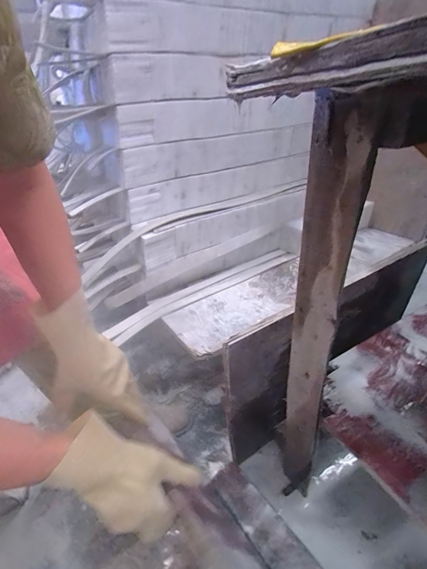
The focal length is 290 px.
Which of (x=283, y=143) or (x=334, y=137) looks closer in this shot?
(x=334, y=137)

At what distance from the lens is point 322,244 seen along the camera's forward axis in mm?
332

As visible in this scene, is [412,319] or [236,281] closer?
[412,319]

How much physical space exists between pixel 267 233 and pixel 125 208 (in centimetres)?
52.5

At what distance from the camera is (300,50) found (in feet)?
0.546

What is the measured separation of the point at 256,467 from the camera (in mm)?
696

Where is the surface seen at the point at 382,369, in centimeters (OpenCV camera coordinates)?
(31.5, 15.9, 54.2)

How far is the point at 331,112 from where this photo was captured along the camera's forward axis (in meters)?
0.264

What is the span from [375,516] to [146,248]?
82.3 centimetres

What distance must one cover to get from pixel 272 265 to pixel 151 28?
76.4 cm

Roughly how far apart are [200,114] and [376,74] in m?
0.819

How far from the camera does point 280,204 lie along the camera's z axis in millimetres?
1147

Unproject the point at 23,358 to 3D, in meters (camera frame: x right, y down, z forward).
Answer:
(-0.329, 0.128, 0.503)

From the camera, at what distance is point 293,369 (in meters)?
0.476

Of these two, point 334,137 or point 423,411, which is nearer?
point 334,137

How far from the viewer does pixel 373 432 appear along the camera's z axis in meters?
0.440

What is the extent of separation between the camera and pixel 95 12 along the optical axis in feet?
2.300

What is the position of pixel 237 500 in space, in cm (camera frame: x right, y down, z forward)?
(4.9, 44.2, 59.3)

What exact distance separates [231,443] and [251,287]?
45.1cm

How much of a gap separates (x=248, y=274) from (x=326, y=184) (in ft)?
2.333

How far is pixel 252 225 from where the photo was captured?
1.045 meters

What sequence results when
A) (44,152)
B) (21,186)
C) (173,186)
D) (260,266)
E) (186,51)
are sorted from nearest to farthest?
1. (44,152)
2. (21,186)
3. (186,51)
4. (173,186)
5. (260,266)

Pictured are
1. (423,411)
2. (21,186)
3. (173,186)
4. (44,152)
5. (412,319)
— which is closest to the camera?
(44,152)
